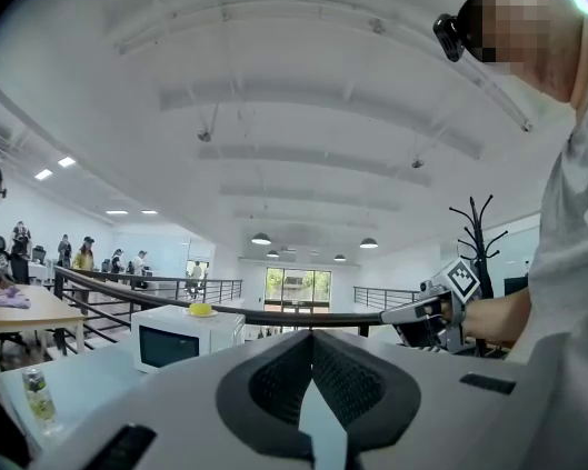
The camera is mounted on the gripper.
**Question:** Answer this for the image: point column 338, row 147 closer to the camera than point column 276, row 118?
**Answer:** no

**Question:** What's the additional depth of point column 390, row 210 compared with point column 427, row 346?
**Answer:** about 13.6 feet

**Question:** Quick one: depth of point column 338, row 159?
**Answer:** about 10.7 feet

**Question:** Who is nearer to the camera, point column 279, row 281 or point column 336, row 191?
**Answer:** point column 336, row 191

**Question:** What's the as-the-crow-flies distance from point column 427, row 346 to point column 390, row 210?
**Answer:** about 16.2 feet

